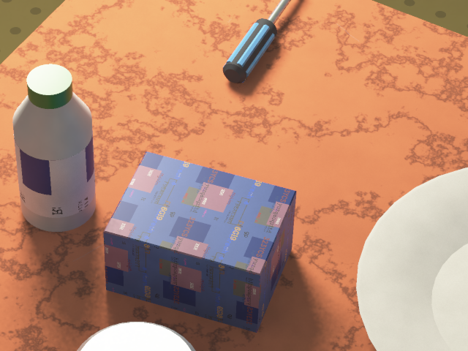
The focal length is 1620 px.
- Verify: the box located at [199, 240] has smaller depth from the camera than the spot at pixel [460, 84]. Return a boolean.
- true
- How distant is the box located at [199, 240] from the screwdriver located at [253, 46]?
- Around 9.6 inches, point to point.
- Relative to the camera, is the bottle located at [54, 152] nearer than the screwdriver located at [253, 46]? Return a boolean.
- true
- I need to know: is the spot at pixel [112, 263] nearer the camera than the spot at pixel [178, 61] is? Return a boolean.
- true
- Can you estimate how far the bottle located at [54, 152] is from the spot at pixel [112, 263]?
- Approximately 3.3 inches.
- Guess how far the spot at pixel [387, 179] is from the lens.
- Around 47.0 inches.
